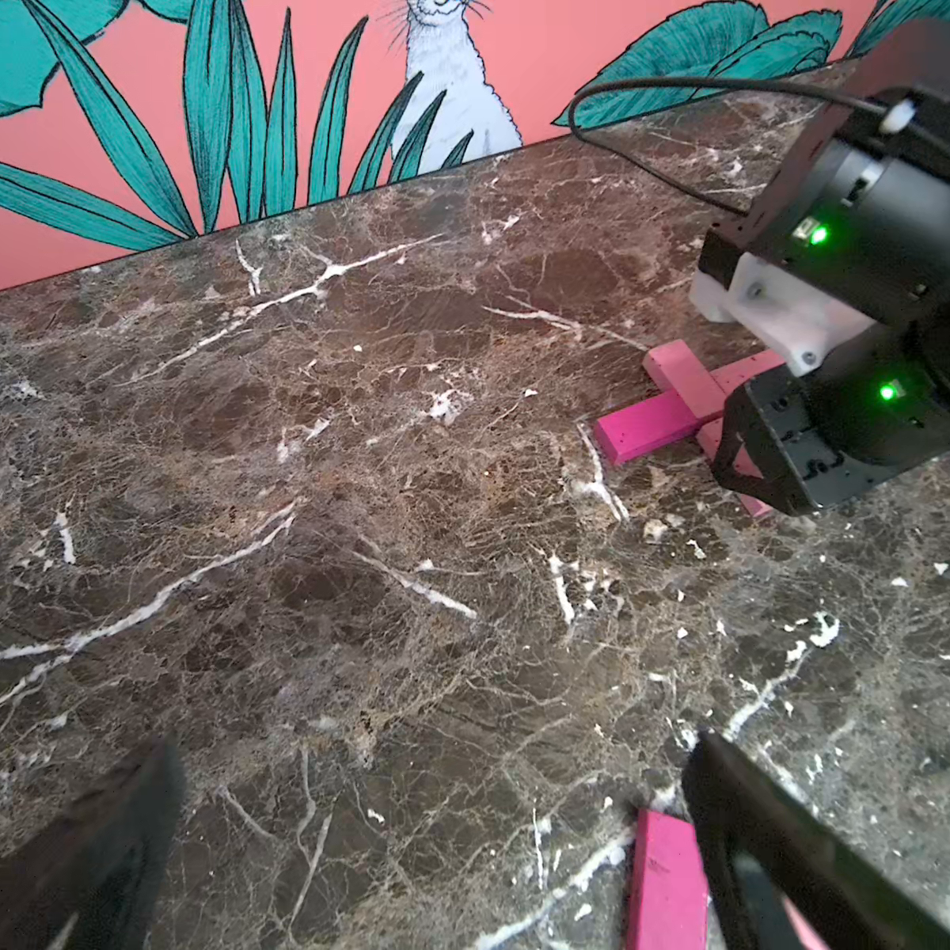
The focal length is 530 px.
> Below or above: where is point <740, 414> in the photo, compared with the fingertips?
Above.
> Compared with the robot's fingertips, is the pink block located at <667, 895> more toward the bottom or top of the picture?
Bottom.
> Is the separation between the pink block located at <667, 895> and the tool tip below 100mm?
No.
